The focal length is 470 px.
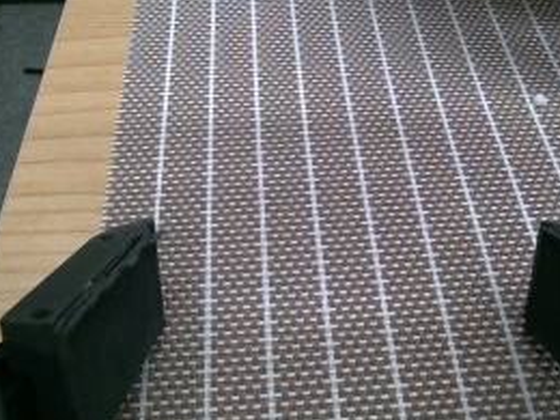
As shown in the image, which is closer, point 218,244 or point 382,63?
point 218,244

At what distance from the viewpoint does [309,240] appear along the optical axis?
11.1 cm

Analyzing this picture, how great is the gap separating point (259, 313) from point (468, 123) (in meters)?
0.077

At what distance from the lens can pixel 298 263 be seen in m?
0.108

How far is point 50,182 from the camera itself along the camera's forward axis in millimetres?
124

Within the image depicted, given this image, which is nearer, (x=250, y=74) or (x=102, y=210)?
(x=102, y=210)

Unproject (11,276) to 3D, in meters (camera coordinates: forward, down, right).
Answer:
(0.111, 0.016, -0.063)

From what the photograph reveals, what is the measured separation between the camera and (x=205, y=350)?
9.9 centimetres

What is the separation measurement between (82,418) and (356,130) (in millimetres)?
94

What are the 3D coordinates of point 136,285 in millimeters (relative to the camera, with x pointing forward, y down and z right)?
(80, 13, -24)

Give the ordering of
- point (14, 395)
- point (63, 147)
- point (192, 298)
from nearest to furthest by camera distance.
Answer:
point (14, 395) < point (192, 298) < point (63, 147)

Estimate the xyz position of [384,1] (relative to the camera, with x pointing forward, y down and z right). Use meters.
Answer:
(0.153, -0.069, 0.035)

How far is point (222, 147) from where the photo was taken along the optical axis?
126mm

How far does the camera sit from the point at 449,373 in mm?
94

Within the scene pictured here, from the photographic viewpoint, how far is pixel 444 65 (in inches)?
5.41

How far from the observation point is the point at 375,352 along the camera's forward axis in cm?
9.7

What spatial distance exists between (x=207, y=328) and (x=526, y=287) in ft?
0.236

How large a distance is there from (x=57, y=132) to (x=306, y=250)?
0.079 m

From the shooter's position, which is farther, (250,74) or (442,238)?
(250,74)

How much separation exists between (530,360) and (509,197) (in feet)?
0.133

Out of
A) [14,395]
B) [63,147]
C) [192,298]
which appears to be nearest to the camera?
[14,395]

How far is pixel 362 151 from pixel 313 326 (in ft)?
0.160

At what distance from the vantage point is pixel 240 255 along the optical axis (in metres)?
0.110
